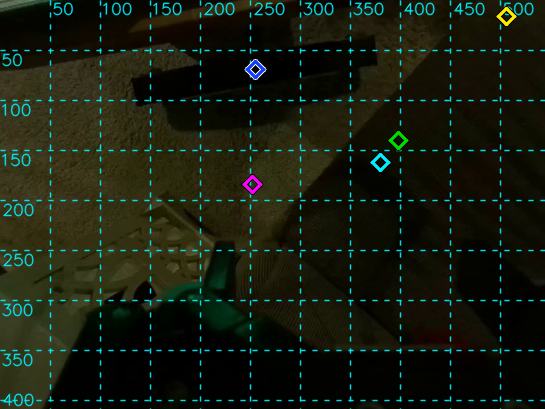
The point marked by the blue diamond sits 102 cm from the camera.
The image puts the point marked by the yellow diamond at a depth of 74 cm.
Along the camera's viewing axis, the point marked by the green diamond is 77 cm out.
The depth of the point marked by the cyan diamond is 77 cm.
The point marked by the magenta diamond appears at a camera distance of 119 cm.
